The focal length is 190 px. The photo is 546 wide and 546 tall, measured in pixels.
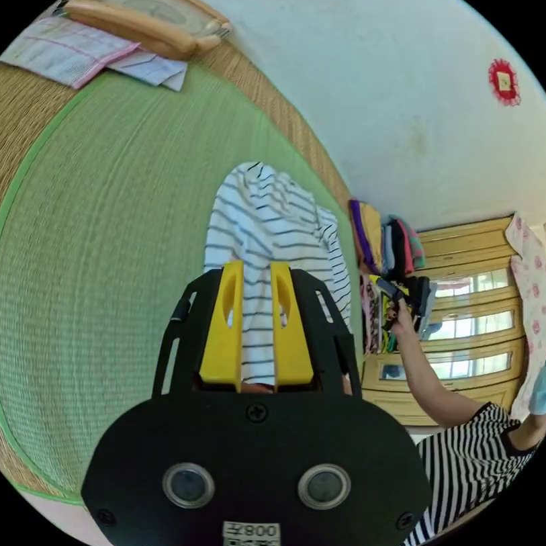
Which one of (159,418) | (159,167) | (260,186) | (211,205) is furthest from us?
(260,186)

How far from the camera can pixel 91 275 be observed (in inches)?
4.54

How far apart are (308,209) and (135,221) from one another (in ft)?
1.360

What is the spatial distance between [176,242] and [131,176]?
91 millimetres

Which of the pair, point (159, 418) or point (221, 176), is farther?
point (221, 176)

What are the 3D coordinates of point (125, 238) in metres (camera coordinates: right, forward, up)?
(-0.139, 0.144, 0.033)

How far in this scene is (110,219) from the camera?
0.433ft

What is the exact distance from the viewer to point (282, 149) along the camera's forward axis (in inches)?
16.83

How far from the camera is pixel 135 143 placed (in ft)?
0.494

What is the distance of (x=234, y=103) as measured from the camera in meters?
0.299

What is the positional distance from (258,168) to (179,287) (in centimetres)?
26.1

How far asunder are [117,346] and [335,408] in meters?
0.176

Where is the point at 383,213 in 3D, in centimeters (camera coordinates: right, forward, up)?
(85.3, 128.6, 44.6)

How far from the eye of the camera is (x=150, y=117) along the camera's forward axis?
0.161 m

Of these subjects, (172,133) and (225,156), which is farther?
(225,156)

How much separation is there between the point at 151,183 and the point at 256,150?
247 millimetres

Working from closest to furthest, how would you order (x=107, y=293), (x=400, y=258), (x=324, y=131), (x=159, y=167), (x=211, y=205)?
(x=107, y=293) < (x=159, y=167) < (x=211, y=205) < (x=324, y=131) < (x=400, y=258)

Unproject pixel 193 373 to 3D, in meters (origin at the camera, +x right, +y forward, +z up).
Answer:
(-0.028, 0.059, -0.037)

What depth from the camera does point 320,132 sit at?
680 millimetres

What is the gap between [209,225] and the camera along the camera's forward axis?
0.742 feet

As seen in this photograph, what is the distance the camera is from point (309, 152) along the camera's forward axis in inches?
23.40

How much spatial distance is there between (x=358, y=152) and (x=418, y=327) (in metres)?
1.206

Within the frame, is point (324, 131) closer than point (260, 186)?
No
